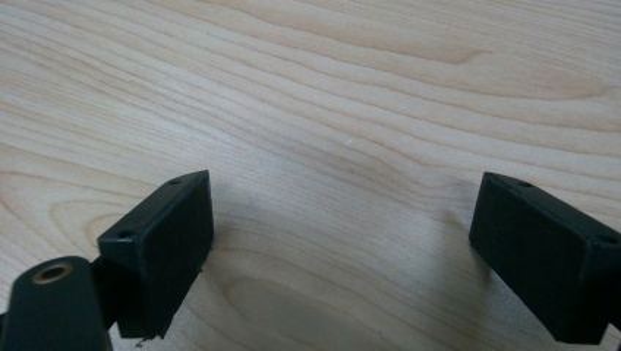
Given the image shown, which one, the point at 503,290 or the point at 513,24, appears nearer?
the point at 503,290

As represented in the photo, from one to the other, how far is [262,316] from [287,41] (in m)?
0.113

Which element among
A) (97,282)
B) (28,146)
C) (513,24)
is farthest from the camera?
(513,24)

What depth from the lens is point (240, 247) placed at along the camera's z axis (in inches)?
3.94

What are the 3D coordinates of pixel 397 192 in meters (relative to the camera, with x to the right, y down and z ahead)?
(0.030, 0.006, 0.108)

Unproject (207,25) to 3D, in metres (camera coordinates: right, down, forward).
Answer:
(-0.048, -0.070, 0.148)

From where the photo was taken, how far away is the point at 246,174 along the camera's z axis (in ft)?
0.367

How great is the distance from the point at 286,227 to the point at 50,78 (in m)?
0.121

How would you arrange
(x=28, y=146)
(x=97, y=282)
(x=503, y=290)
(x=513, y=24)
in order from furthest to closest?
(x=513, y=24) > (x=28, y=146) > (x=503, y=290) > (x=97, y=282)

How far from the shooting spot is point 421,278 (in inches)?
3.76

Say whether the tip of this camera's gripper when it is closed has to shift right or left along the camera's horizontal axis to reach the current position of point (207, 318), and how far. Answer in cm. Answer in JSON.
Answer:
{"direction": "left", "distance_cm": 3.8}

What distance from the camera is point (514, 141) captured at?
117 mm

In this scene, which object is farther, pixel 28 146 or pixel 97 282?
pixel 28 146

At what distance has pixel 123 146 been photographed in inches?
4.62

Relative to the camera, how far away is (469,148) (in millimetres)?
116

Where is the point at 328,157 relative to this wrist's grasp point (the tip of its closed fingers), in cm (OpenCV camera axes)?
(-0.2, -1.3, 0.2)

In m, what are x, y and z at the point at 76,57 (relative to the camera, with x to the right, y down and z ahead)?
(-0.102, -0.052, 0.139)

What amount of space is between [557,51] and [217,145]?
0.492 ft

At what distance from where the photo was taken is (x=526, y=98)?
126 mm

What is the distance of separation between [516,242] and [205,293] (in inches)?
3.30

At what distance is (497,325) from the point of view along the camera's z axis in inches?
3.52

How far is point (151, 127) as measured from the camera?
0.397ft

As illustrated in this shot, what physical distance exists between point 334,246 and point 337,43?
3.58 inches

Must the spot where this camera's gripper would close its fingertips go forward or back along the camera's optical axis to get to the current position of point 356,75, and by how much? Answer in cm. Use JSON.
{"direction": "forward", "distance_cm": 2.0}

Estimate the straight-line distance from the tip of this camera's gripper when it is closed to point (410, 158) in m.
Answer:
0.030

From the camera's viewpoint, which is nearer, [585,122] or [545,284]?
[545,284]

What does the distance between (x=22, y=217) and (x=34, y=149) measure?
27mm
